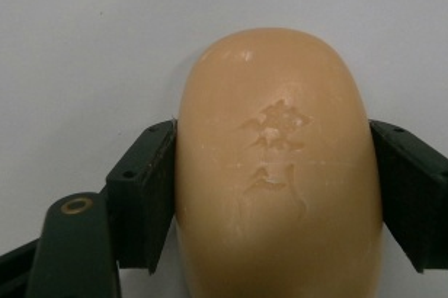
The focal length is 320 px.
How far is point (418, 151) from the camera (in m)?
0.076
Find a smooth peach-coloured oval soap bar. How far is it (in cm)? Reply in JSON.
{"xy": [280, 210], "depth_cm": 7.2}
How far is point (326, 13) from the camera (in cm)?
12.7
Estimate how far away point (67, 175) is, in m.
0.108
